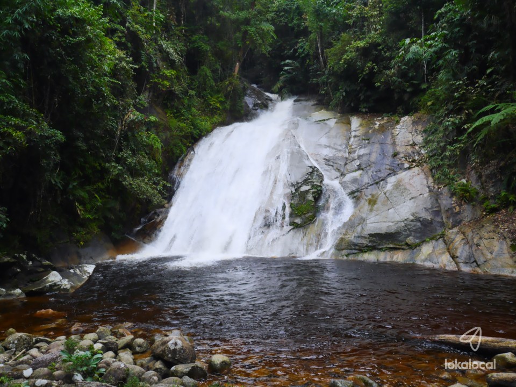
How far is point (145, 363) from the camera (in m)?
3.69
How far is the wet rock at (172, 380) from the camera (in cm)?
325.8
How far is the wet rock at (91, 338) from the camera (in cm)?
428.7
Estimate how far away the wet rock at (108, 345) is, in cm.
401.6
